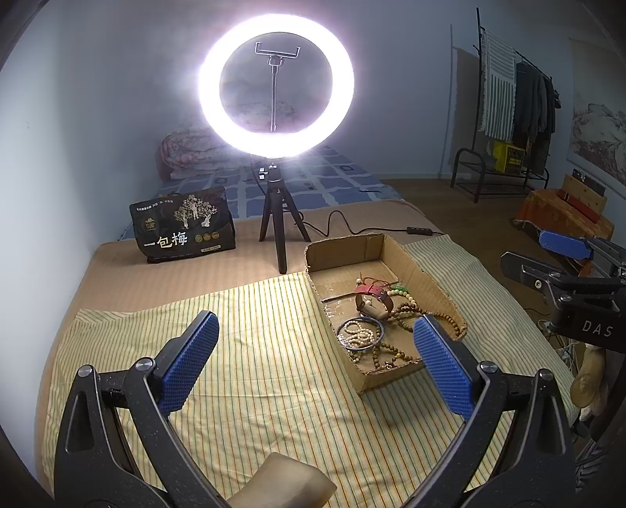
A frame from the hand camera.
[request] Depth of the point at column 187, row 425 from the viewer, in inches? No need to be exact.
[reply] 8 inches
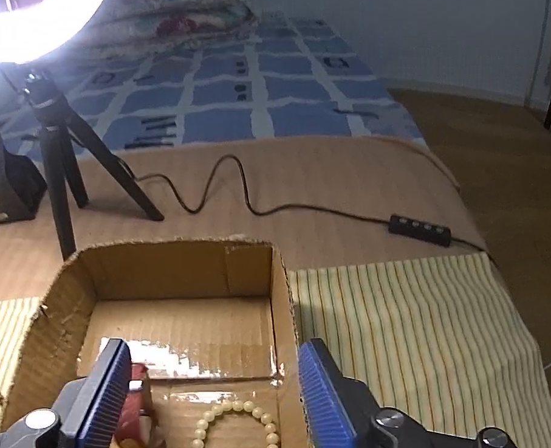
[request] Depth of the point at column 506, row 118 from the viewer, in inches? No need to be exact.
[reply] 57 inches
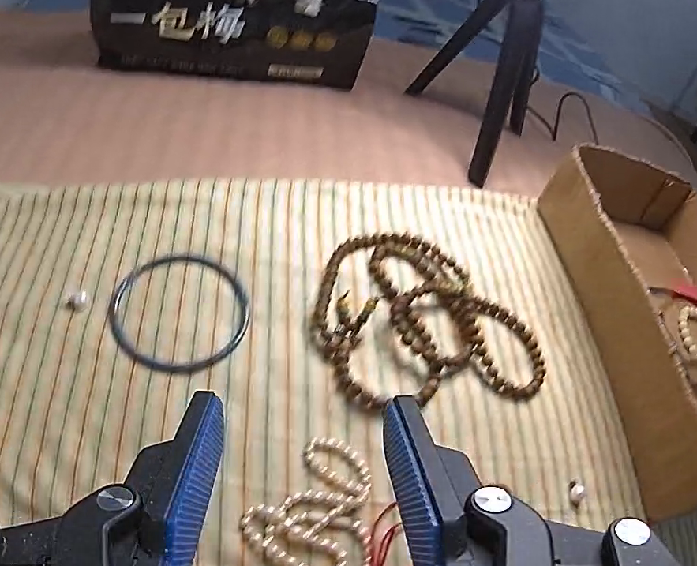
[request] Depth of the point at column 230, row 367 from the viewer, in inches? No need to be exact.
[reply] 9 inches
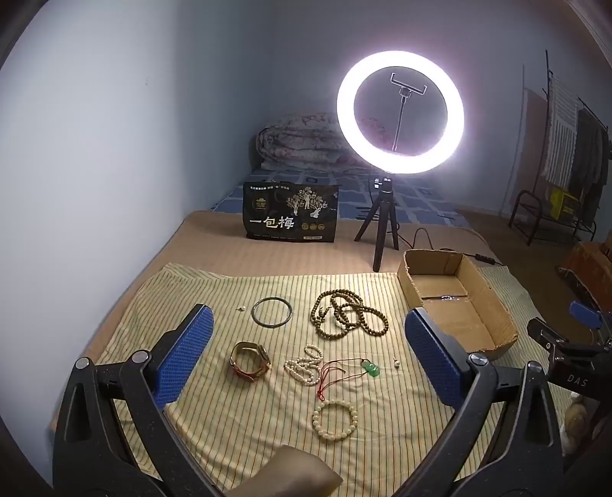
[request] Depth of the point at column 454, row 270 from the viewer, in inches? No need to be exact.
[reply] 19 inches
